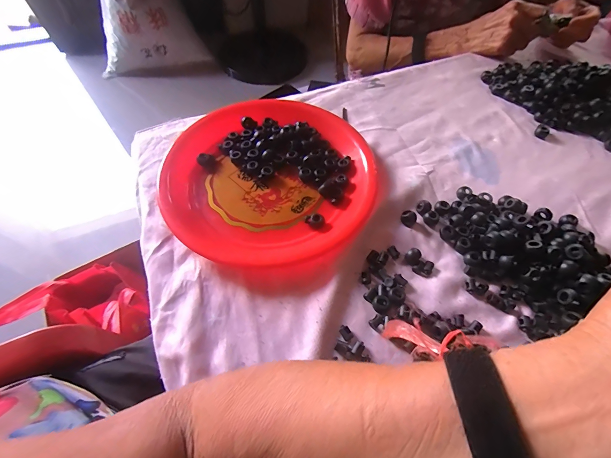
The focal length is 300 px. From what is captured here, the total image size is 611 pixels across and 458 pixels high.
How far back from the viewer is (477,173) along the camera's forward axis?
0.404 m

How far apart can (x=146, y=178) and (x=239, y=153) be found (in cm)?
12.2

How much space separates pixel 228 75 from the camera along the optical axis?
1.317 metres

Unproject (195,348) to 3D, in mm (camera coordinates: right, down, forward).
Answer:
(-103, 111, 281)

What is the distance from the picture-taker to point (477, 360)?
143 mm

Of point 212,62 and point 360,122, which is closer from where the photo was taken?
point 360,122

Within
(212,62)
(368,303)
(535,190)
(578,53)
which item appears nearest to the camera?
(368,303)

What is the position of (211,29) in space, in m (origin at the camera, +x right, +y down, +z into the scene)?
(-0.410, -0.876, 1.325)

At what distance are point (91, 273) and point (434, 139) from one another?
718 mm

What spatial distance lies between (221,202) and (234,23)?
134.5 centimetres

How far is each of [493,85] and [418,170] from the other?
0.237 metres

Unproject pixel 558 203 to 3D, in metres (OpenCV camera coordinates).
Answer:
(0.317, -0.033, 0.379)

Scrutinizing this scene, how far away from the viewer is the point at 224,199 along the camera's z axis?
0.370m

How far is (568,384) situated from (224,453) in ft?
0.548

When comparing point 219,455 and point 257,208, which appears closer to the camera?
point 219,455

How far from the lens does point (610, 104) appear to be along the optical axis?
43.4cm

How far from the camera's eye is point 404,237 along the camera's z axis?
349mm

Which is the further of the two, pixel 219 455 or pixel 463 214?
pixel 463 214

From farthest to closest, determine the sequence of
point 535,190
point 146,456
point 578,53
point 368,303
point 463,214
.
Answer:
point 578,53 → point 535,190 → point 463,214 → point 368,303 → point 146,456

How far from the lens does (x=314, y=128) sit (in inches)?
16.65

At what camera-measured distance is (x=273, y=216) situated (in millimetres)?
362

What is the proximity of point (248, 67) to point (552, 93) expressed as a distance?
45.97 inches

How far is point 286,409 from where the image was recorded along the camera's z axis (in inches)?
6.47
